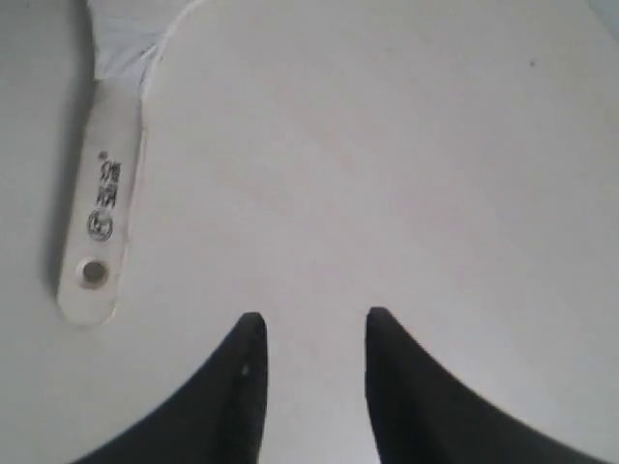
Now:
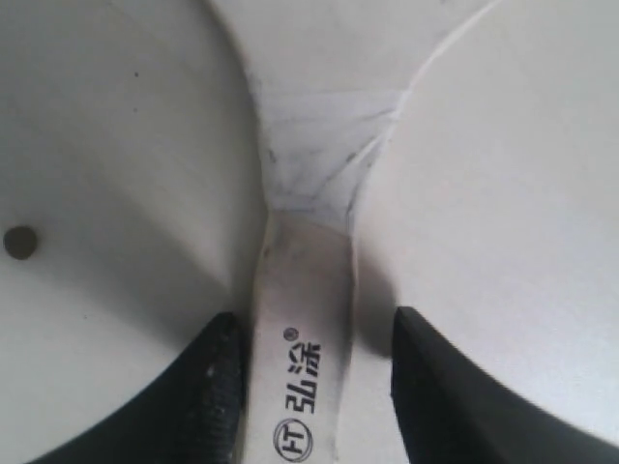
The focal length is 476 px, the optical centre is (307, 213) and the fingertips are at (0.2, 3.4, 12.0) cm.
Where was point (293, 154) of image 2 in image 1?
[109, 47]
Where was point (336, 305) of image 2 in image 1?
[130, 140]
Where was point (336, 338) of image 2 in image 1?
[129, 161]
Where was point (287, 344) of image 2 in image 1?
[101, 161]
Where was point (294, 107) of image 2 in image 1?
[110, 23]
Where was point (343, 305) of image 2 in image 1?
[135, 141]
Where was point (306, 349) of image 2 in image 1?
[112, 165]
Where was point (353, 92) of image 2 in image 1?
[143, 19]
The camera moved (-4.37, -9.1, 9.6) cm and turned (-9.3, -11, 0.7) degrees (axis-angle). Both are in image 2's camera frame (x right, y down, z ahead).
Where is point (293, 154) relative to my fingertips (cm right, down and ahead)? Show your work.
In image 1: (109, 47)
Lens distortion: small
Corrected for the turn = (109, 47) rotated by (9.3, 11, -0.7) degrees = (197, -30)
Shift in y = -30 − 154 = -184 px
Pixels from centre = -30 − 213 = -243 px
Depth = (focal length × move down − pixels from centre × move ahead) ÷ shift = (476 × (-9.1) − (-243) × 9.6) ÷ (-184) = (-4331.6 − (-2332.8)) ÷ (-184) = -1998.8 ÷ (-184) = 10.9 cm
Right of the camera = (x − centre x) × depth ÷ focal length = (293 − 307) × 10.9 ÷ 476 = -0.3 cm
Down from the camera = (y − centre y) × depth ÷ focal length = (154 − 213) × 10.9 ÷ 476 = -1.4 cm
Offset = (right, down, depth) − fingertips = (-0.3, -1.4, 10.9) − (0.2, 3.4, 12.0) = (-0.5, -4.8, -1.1) cm
Would the fingertips close on that exact spot? no
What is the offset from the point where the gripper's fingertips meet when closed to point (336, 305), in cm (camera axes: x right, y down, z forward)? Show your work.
In image 1: (130, 140)
Lens distortion: small
Corrected for the turn = (130, 140) rotated by (9.3, 11, -0.7) degrees = (222, 66)
Shift in y = 66 − 305 = -239 px
Pixels from centre = 66 − 213 = -147 px
Depth = (focal length × move down − pixels from centre × move ahead) ÷ shift = (476 × (-9.1) − (-147) × 9.6) ÷ (-239) = (-4331.6 − (-1411.2)) ÷ (-239) = -2920.4 ÷ (-239) = 12.2 cm
Right of the camera = (x − centre x) × depth ÷ focal length = (336 − 307) × 12.2 ÷ 476 = 0.7 cm
Down from the camera = (y − centre y) × depth ÷ focal length = (305 − 213) × 12.2 ÷ 476 = 2.4 cm
Offset = (right, down, depth) − fingertips = (0.7, 2.4, 12.2) − (0.2, 3.4, 12.0) = (0.5, -1.0, 0.2) cm
Would the fingertips close on that exact spot? maybe
